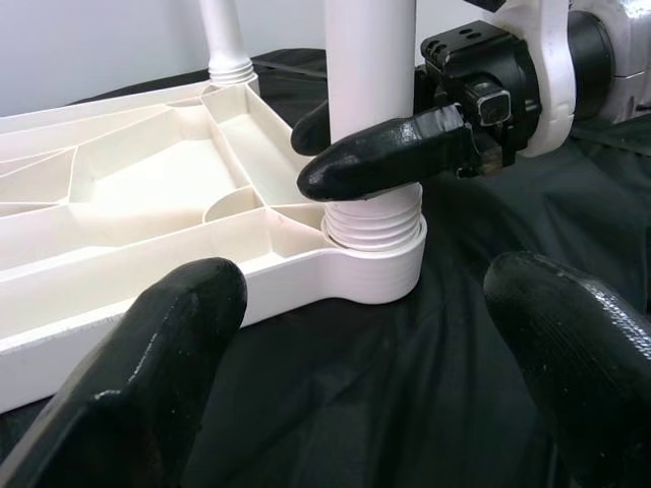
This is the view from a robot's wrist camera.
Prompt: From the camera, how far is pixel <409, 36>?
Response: ~0.135 m

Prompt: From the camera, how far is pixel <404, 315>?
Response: ~0.181 m

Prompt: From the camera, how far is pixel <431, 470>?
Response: ~0.132 m

